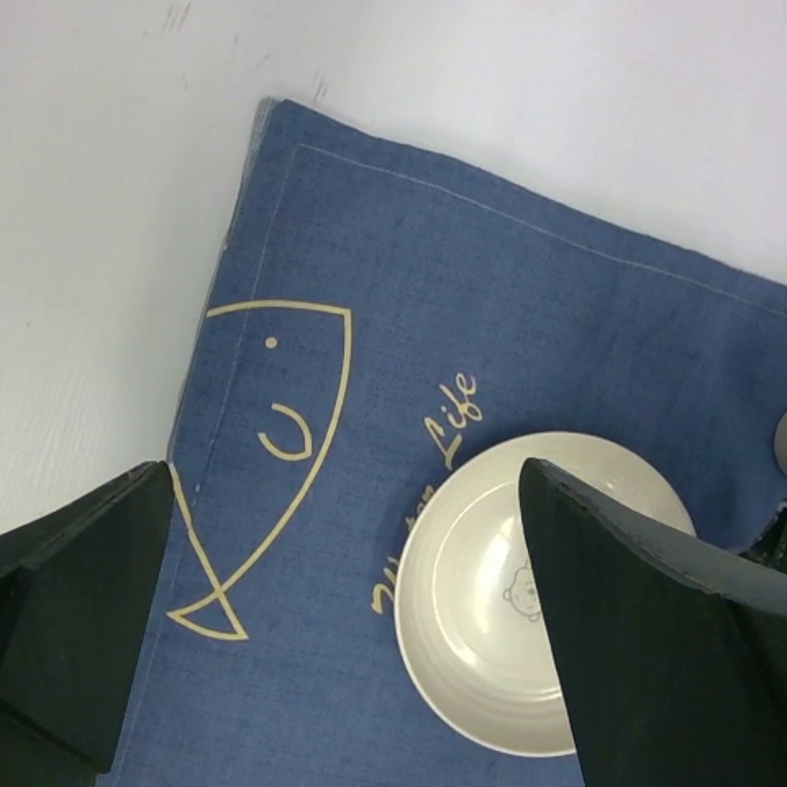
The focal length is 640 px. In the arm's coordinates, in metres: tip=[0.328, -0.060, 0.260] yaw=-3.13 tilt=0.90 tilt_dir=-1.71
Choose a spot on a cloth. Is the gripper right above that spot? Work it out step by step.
Cloth: at (463, 279)
Spot straight below the gripper: (275, 432)
Gap right in the image ≈ 0.114 m
Gap up in the image ≈ 0.094 m
Image right, in the arm's axes = (cos(yaw), sin(yaw)) = (cos(-3.13), sin(-3.13)) = (-1.000, -0.012)
Image up, in the arm's axes = (-sin(yaw), cos(yaw)) = (0.012, -1.000)
Move = gap right × image right + gap up × image up = 0.114 × (-1.000, -0.012) + 0.094 × (0.012, -1.000) = (-0.113, -0.095) m
Target = tip + move = (0.328, -0.060) + (-0.113, -0.095) = (0.215, -0.155) m
Length of the move = √((-0.113)² + (-0.095)²) = 0.148 m
Lined up (within 0.02 m)? 0.148 ≥ 0.02, so no
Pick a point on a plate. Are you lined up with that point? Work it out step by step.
Plate: at (495, 607)
Spot straight below the gripper: (275, 432)
Gap right in the image ≈ 0.139 m
Gap up in the image ≈ -0.112 m
Image right, in the arm's axes = (cos(yaw), sin(yaw)) = (cos(-3.13), sin(-3.13)) = (-1.000, -0.012)
Image up, in the arm's axes = (-sin(yaw), cos(yaw)) = (0.012, -1.000)
Move = gap right × image right + gap up × image up = 0.139 × (-1.000, -0.012) + (-0.112) × (0.012, -1.000) = (-0.140, 0.110) m
Target = tip + move = (0.328, -0.060) + (-0.140, 0.110) = (0.188, 0.050) m
Length of the move = √((-0.140)² + 0.110²) = 0.178 m
Lined up (within 0.02 m)? 0.178 ≥ 0.02, so no
